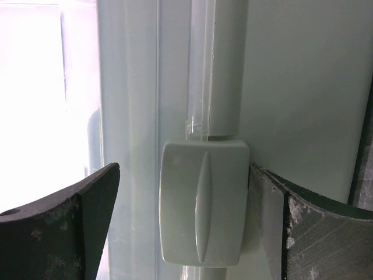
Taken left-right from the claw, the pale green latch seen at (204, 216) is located 1.4cm to the right.
